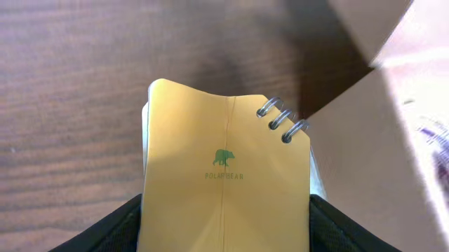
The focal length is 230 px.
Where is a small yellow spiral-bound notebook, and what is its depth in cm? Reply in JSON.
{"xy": [224, 168], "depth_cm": 8.5}
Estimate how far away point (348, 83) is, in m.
0.197
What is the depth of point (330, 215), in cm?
7.3
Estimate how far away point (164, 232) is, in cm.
7.7
